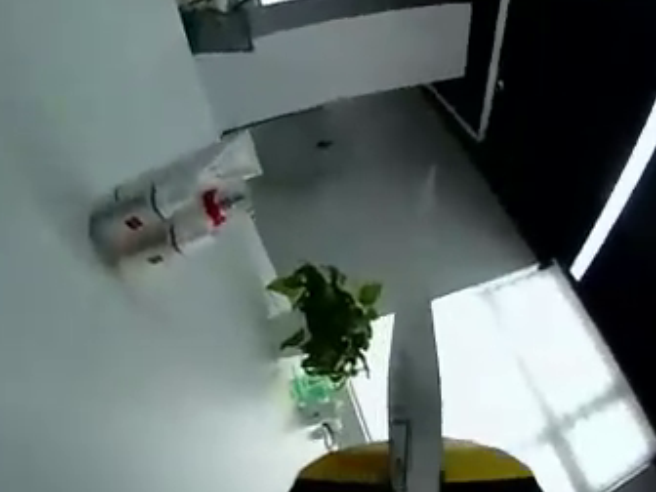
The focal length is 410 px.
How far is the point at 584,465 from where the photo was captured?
1971mm

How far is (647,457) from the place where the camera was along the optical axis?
1.870 meters

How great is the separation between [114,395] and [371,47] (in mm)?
3014

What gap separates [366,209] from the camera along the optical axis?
3.277m

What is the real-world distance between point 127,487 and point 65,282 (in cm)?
17.8

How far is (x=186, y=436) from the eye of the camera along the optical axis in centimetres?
44.1

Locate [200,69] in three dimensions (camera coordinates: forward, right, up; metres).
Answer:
(2.666, -0.961, 1.233)

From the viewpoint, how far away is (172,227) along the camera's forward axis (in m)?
0.405

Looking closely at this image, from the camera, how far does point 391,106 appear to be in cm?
396.1

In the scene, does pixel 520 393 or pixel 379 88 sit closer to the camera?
pixel 520 393

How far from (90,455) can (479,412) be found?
252.7cm

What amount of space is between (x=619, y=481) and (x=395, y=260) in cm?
226.3

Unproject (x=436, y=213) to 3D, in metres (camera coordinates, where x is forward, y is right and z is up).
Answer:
(3.202, 0.857, 0.260)

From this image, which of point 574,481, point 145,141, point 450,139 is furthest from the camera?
point 450,139

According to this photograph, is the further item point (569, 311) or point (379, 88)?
point (379, 88)

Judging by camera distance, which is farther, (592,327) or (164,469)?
(592,327)

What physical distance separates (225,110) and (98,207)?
2.828 metres

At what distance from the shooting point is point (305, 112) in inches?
156.95

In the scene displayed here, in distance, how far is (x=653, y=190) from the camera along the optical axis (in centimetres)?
190.7

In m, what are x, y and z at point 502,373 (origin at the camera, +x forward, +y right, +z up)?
(2.455, 1.127, -0.854)

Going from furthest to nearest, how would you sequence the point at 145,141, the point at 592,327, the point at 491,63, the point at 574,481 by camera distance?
the point at 491,63
the point at 592,327
the point at 574,481
the point at 145,141

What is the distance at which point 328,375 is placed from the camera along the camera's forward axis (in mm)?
1351

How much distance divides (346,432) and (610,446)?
5.759ft
